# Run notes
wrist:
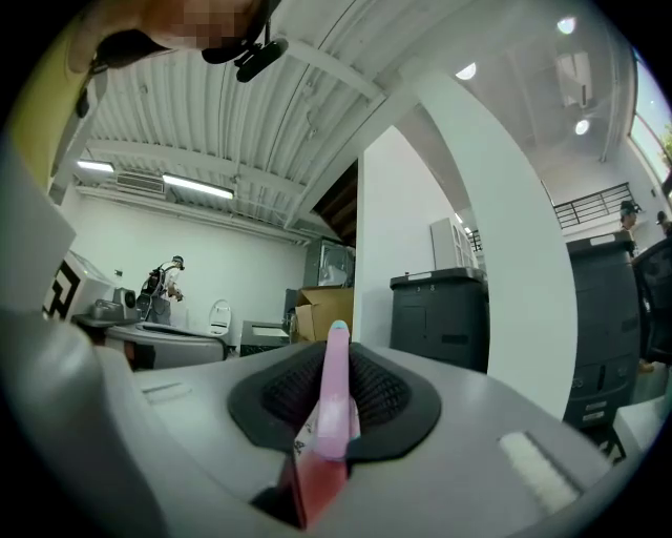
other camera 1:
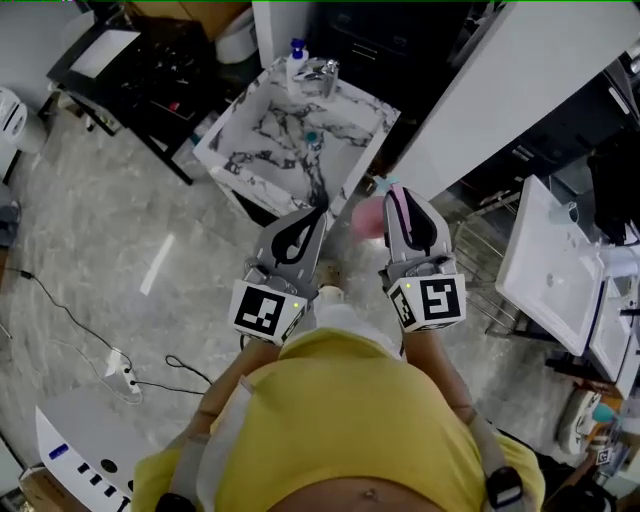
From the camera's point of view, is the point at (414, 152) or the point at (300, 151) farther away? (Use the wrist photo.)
The point at (414, 152)
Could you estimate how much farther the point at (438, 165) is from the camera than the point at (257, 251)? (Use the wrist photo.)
Roughly 0.71 m
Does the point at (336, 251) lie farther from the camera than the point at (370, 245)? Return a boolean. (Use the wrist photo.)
True
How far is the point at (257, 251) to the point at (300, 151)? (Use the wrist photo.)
Roughly 2.31 m
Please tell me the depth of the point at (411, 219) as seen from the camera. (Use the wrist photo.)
Roughly 1.58 m
